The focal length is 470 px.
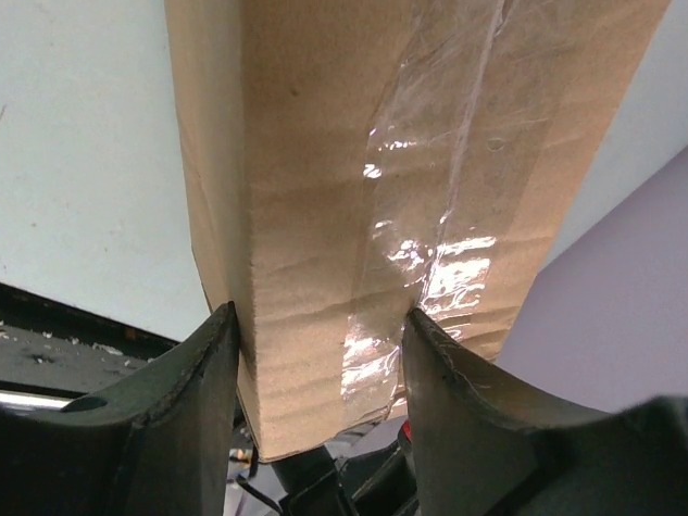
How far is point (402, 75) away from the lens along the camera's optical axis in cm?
8.5

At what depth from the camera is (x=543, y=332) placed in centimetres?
76.3

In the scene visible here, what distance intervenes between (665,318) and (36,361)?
31.66 inches

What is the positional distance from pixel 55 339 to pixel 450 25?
0.264 metres

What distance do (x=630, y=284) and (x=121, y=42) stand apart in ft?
2.615

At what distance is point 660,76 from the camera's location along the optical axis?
1.618 ft

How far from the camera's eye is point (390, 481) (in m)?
0.276

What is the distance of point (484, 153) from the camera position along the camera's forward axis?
0.347 ft

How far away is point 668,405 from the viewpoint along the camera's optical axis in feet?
0.117

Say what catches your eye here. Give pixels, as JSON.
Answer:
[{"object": "clear tape", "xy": [434, 215]}]

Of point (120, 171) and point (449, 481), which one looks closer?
point (449, 481)

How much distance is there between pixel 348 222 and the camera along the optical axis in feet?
0.337

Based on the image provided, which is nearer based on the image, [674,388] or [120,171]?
[120,171]

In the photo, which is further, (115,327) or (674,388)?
(674,388)

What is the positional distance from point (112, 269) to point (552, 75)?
0.229 metres

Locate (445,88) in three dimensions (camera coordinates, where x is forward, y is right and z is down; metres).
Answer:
(0.091, 0.019, -0.033)

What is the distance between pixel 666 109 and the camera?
574 mm

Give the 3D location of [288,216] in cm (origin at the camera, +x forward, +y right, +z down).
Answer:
(9.6, -1.1, -0.8)
